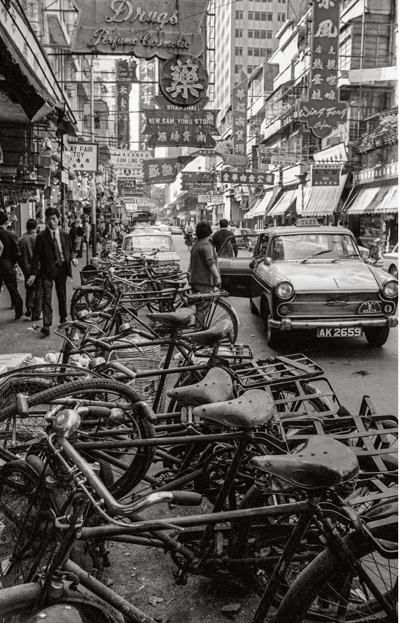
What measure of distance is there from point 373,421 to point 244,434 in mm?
1243

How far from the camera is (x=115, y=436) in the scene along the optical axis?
9.63ft

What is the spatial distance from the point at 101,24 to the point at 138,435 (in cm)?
1065

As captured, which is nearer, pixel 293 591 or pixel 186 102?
pixel 293 591

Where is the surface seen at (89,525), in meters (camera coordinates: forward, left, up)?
(2.51, 0.49, -0.94)

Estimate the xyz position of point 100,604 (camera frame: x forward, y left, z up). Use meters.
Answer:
(2.06, 0.36, -1.07)

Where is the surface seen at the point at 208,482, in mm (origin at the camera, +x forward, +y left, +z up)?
(3094, -42, -936)

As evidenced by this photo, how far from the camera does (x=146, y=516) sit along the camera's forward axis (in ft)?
12.1

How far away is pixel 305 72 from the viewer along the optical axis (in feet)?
118

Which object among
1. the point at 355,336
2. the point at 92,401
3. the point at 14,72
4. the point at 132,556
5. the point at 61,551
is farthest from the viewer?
the point at 355,336

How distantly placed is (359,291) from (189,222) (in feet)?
168

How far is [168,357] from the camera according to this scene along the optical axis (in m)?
4.01

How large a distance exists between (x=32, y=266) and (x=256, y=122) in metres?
58.3

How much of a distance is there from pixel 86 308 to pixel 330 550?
8024 mm

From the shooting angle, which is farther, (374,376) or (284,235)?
(284,235)

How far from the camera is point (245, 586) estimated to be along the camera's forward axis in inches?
110

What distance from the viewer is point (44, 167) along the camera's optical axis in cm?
1330

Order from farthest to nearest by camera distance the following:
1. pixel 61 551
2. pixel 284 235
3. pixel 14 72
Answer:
pixel 284 235 → pixel 14 72 → pixel 61 551

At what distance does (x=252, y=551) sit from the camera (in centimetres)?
270

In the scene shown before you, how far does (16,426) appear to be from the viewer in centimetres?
293

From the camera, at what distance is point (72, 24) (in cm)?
2486

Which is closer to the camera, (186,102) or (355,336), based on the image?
(355,336)

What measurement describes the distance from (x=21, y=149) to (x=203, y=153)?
15.0 m
